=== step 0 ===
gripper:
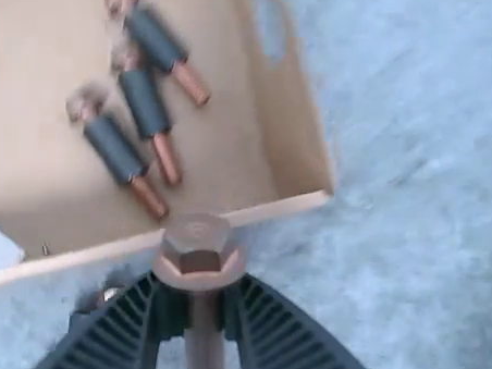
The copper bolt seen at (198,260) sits 11.1 cm from the camera.
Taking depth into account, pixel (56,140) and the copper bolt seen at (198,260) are 17.4 cm apart.
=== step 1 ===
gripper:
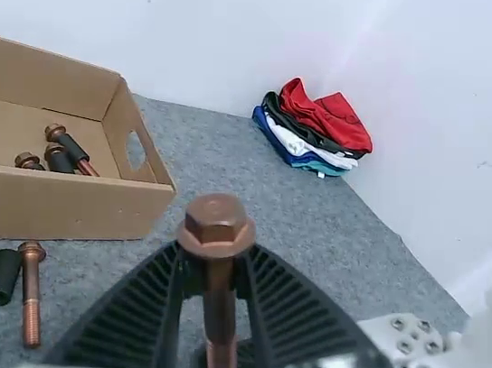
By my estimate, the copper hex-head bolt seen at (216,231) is 11.4 cm from the camera.
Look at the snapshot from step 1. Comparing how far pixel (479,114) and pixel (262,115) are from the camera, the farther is pixel (262,115).
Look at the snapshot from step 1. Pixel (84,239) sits 33.8 cm from the camera.
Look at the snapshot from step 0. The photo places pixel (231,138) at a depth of 27.2 cm.
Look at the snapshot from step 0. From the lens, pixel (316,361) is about 9.0 cm away.
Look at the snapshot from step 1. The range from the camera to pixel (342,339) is 8.5 cm.
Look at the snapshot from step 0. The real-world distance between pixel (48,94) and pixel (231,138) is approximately 10.0 cm.
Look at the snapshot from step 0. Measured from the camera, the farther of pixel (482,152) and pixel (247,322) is pixel (482,152).
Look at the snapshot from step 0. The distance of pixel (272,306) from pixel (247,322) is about 0.7 cm.
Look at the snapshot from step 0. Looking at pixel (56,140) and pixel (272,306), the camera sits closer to pixel (272,306).
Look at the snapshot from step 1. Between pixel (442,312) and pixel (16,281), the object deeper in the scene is pixel (442,312).
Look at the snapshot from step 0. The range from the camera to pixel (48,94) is 25.8 cm.
